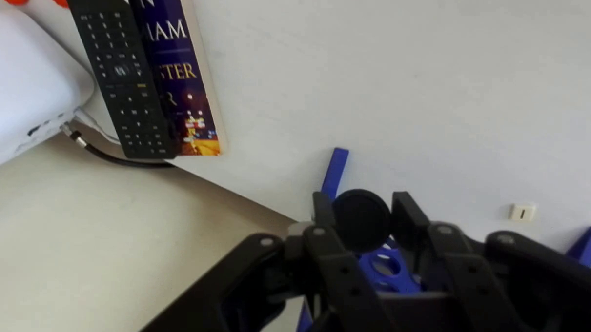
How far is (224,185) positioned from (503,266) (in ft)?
1.094

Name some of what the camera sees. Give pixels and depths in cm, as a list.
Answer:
- black chip (361, 226): 17.0 cm

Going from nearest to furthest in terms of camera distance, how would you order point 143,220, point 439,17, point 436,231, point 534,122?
point 436,231 < point 439,17 < point 534,122 < point 143,220

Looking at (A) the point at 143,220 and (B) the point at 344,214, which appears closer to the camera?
(B) the point at 344,214

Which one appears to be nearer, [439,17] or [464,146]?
[439,17]

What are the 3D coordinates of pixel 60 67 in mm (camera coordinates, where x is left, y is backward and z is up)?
(224, -345, 94)

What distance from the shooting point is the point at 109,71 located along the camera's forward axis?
32.3 cm

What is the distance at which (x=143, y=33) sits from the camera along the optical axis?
31.4 centimetres

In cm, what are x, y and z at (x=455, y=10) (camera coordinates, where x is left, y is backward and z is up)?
(-12.6, -28.3, 12.3)

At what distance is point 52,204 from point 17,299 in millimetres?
106

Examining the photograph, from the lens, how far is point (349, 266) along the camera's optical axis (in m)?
0.098

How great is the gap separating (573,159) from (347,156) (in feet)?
0.662

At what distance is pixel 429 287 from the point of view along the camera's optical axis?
0.396 feet

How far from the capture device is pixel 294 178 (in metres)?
0.390

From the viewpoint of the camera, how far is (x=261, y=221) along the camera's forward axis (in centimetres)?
46.9

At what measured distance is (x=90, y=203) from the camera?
1.268 ft

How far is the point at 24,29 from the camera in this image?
1.096 feet

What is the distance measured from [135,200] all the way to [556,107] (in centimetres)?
42.9
